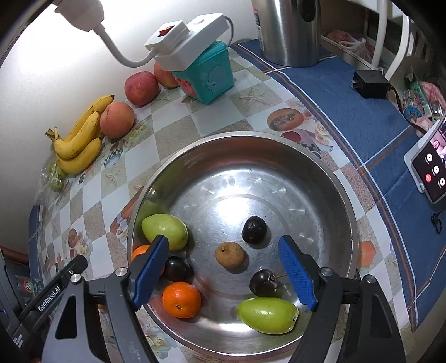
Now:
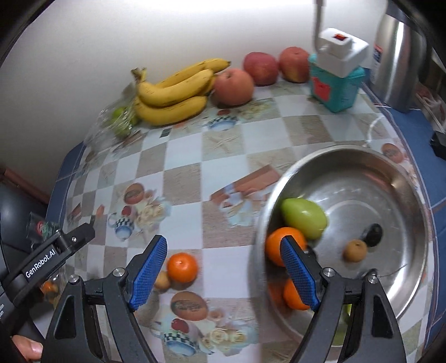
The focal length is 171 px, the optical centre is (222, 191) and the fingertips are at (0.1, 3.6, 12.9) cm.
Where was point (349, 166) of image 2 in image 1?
[214, 159]
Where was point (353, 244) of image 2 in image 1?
[219, 250]
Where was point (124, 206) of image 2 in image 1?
[70, 250]
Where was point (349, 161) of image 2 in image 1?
[211, 154]
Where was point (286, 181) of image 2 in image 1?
[140, 201]
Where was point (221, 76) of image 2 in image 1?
[103, 115]
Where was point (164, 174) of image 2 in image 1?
[84, 217]
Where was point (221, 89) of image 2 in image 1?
[104, 128]
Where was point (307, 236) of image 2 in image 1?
[172, 248]
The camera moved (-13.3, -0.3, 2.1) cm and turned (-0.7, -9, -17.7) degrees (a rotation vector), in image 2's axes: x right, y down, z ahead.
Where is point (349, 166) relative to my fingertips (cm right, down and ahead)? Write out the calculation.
Same point in image 1: (214, 159)
Lens distortion: too large to triangulate
Depth: about 17.4 cm
Right of the camera: about 16.4 cm
Down from the camera: about -3.2 cm
Offset = (right, down, depth) - fingertips = (16.4, -3.2, 17.4) - (0.1, 3.6, 12.9) = (16.3, -6.8, 4.5) cm
Between the fingers? no
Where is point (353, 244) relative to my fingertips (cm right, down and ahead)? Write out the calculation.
Same point in image 1: (219, 250)
Lens distortion: too large to triangulate
Depth: about 13.5 cm
Right of the camera: about 13.8 cm
Down from the camera: about 5.5 cm
Offset = (right, down, depth) - fingertips = (13.8, 5.5, 13.5) - (0.1, 3.6, 12.9) = (13.7, 1.9, 0.6) cm
Between the fingers? no
